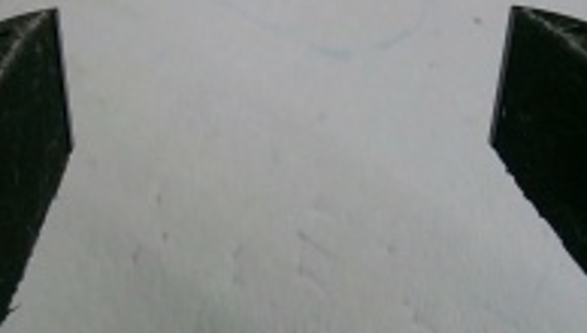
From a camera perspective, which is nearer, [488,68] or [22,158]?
[22,158]

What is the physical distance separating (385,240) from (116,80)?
100 millimetres

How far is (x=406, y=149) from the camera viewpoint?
214 mm

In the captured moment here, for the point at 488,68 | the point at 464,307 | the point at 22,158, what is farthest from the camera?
the point at 488,68

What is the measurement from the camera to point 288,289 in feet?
0.610

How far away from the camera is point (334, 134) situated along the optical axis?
8.43 inches

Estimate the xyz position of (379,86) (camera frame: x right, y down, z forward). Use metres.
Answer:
(0.029, -0.028, 0.226)

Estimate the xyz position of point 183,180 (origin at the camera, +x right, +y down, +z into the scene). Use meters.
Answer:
(-0.034, 0.004, 0.198)

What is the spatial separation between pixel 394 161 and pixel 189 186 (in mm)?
65

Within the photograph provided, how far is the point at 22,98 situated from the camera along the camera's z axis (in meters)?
0.091

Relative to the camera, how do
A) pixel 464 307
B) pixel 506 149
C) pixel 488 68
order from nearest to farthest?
1. pixel 506 149
2. pixel 464 307
3. pixel 488 68

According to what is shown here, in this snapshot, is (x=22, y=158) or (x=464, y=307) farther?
(x=464, y=307)

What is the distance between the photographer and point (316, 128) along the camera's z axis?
8.45 inches

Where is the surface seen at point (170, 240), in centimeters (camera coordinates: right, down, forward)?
(-3.5, 2.1, 18.8)

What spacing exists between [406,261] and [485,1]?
0.382 feet

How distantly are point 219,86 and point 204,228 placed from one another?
52 mm

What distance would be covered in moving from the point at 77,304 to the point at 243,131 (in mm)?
72

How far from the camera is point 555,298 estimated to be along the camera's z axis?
19.5 cm

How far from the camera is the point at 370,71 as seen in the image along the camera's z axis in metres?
0.229

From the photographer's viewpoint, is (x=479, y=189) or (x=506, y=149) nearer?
(x=506, y=149)

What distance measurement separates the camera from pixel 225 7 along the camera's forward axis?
23.5cm

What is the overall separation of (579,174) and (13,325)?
0.140 metres

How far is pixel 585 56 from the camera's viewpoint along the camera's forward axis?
95 mm
